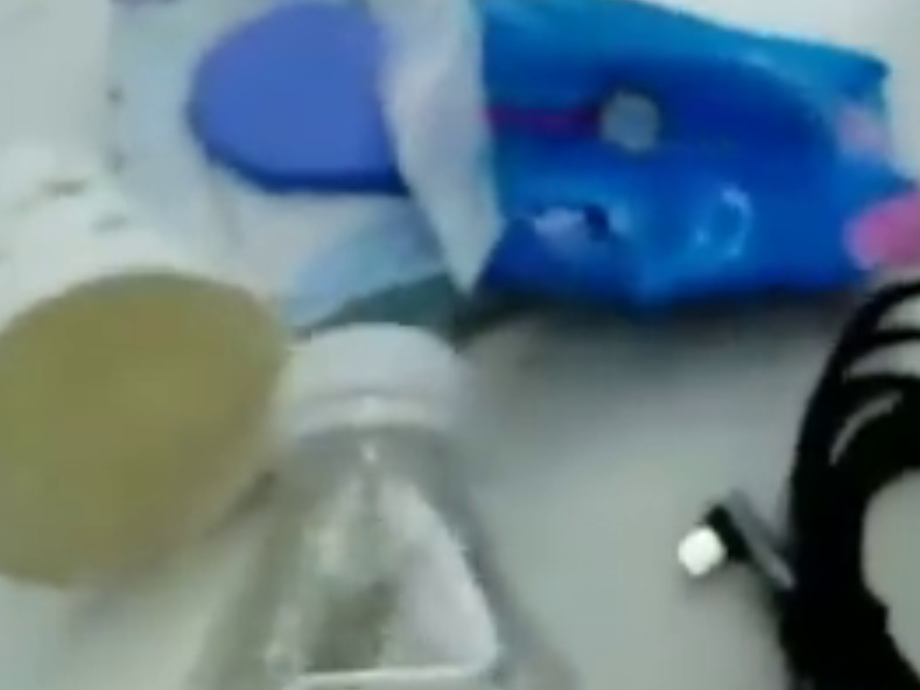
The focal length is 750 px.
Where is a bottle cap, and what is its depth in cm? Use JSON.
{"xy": [362, 376], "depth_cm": 12.2}
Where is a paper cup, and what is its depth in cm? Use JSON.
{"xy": [106, 376], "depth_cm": 11.5}
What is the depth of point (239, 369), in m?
0.131
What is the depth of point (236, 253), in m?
0.176
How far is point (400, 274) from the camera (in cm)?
14.7
